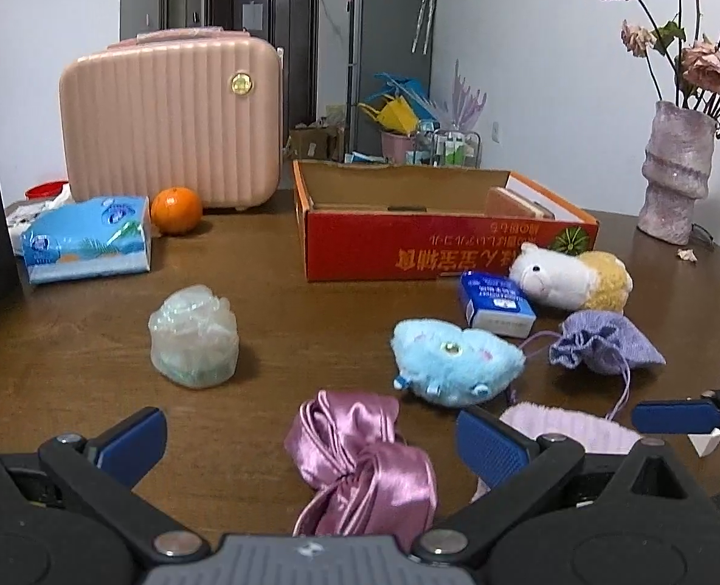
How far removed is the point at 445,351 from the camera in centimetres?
28.5

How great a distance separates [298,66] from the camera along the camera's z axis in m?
4.389

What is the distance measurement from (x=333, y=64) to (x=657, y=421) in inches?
193.32

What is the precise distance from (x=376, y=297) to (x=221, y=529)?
266 mm

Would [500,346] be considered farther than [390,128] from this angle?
No

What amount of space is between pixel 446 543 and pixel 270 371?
26.5 centimetres

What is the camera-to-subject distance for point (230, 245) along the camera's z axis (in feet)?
1.647

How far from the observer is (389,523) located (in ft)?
0.479

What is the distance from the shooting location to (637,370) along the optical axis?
34.0 centimetres

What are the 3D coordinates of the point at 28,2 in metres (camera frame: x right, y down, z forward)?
(-2.029, -1.877, 1.853)

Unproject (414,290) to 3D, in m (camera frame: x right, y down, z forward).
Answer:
(0.052, -0.002, 0.437)

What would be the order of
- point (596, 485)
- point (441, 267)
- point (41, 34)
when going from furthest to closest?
point (41, 34)
point (441, 267)
point (596, 485)

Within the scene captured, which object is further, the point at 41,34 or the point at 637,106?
the point at 41,34

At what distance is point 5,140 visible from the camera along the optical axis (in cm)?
226.0

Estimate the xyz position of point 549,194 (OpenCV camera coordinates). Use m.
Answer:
(0.254, -0.129, 0.561)

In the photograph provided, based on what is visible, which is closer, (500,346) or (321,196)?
(500,346)

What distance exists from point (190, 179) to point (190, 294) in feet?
1.098

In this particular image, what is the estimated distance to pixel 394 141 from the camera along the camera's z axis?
2760mm

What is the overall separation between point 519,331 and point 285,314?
199 millimetres

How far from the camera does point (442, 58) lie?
8.682 feet

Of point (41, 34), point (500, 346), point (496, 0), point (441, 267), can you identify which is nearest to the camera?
point (500, 346)

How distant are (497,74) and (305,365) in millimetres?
2005

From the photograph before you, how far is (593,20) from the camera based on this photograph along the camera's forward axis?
43.33 inches
